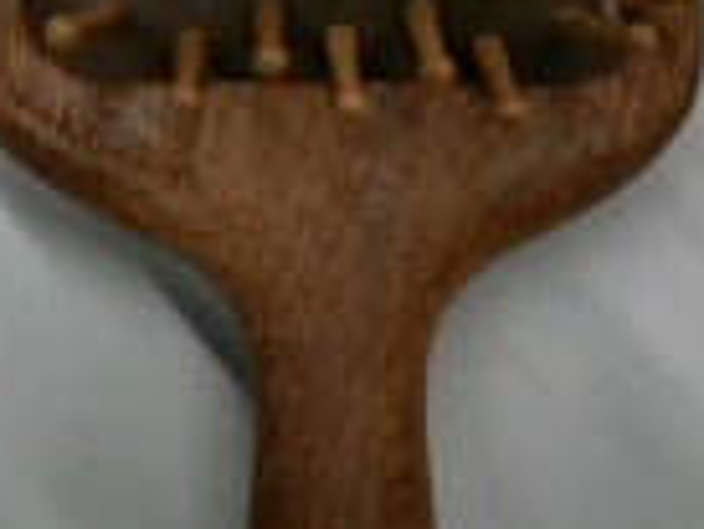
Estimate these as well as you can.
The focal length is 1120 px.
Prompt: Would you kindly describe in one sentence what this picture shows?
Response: A close-up of the handle and lower head of a brown wooden hairbrush with rounded wooden bristles, lying on a pale surface.

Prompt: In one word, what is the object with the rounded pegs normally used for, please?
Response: Brushing

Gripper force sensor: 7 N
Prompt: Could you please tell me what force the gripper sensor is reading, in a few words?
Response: 7 N

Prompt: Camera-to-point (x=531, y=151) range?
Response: 4.6 in

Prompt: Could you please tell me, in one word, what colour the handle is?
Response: Brown

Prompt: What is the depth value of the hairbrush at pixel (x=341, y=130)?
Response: 4.5 in

